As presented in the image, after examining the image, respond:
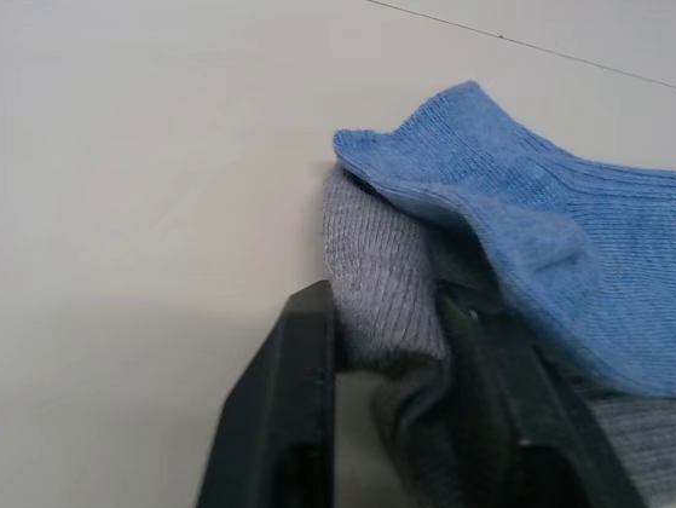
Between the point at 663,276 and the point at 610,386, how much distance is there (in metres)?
0.05

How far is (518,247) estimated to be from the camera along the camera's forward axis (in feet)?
0.29

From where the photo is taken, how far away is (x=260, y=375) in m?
0.07

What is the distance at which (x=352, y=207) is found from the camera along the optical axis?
102 millimetres

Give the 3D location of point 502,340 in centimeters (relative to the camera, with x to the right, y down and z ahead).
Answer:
(2.4, 1.3, 6.9)

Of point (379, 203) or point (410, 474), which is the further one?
point (379, 203)

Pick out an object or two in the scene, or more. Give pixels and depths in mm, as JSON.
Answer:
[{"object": "grey sock", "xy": [380, 288], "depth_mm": 84}]

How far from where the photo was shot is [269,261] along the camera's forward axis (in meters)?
0.10

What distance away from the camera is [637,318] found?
105 millimetres

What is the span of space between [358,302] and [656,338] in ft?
0.22

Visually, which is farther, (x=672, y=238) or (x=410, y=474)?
(x=672, y=238)

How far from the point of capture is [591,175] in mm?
128

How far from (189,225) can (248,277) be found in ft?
0.07

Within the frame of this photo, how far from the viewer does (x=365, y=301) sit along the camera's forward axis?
82 mm

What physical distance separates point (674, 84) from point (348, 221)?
0.18m

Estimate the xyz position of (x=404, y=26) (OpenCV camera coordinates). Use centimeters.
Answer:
(2.7, -9.3, 19.2)

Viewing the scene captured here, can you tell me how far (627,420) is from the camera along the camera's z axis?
3.31 inches
